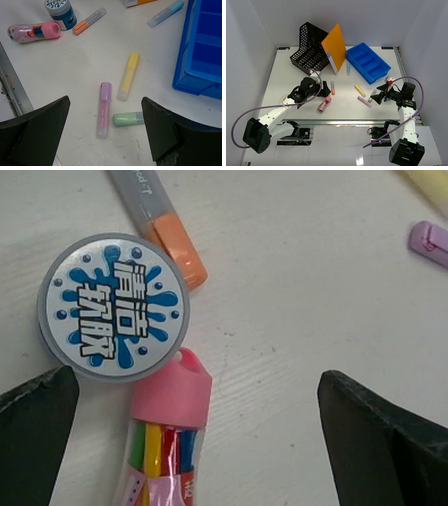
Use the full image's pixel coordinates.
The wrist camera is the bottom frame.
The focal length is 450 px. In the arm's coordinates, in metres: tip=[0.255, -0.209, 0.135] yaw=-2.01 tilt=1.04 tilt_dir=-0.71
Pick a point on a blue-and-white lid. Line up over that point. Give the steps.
Blue-and-white lid: at (115, 305)
Where the gripper would land: (154, 377)
Error right in the image ≈ -0.018 m
Error up in the image ≈ 0.031 m
Image right, in the arm's axes = (cos(yaw), sin(yaw)) = (cos(-2.01), sin(-2.01)) = (-0.425, -0.905)
Image up, in the arm's axes = (-sin(yaw), cos(yaw)) = (0.905, -0.425)
Move = error right × image right + error up × image up = -0.018 × (-0.425, -0.905) + 0.031 × (0.905, -0.425) = (0.036, 0.003) m
Goal = tip + move = (0.255, -0.209) + (0.036, 0.003) = (0.291, -0.206) m
Length of the move = √(0.036² + 0.003²) = 0.036 m
Lined up before moving (within 0.02 m)? 0.036 ≥ 0.02, so no
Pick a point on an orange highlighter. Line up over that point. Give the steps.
Orange highlighter: at (147, 188)
Where the gripper would land: (154, 377)
Error right in the image ≈ 0.008 m
Error up in the image ≈ 0.107 m
Image right, in the arm's axes = (cos(yaw), sin(yaw)) = (cos(-2.01), sin(-2.01)) = (-0.425, -0.905)
Image up, in the arm's axes = (-sin(yaw), cos(yaw)) = (0.905, -0.425)
Move = error right × image right + error up × image up = 0.008 × (-0.425, -0.905) + 0.107 × (0.905, -0.425) = (0.093, -0.053) m
Goal = tip + move = (0.255, -0.209) + (0.093, -0.053) = (0.348, -0.262) m
Length of the move = √(0.093² + (-0.053)²) = 0.107 m
Lined up before moving (within 0.02 m)? 0.107 ≥ 0.02, so no
